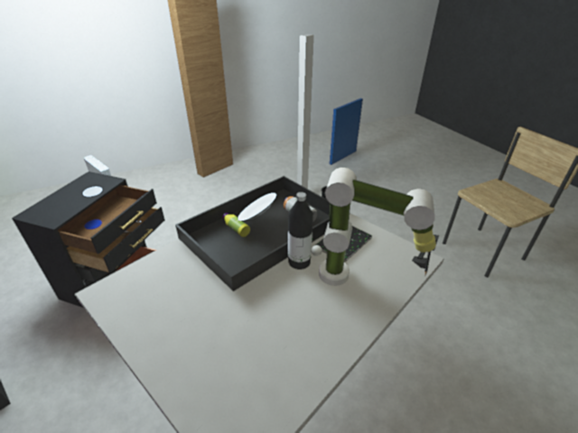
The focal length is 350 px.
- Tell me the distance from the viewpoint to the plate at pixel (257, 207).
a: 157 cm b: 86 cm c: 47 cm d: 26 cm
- a
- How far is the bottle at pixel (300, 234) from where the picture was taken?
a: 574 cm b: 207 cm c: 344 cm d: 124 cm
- d
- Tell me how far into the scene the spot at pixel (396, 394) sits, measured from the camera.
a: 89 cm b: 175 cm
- b
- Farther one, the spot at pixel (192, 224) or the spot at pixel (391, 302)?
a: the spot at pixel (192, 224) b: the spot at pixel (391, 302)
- a
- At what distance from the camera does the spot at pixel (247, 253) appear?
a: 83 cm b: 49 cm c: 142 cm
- c
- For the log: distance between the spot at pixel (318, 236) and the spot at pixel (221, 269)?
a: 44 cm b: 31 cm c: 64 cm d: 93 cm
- a
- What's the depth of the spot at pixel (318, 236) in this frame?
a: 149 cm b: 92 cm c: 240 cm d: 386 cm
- a
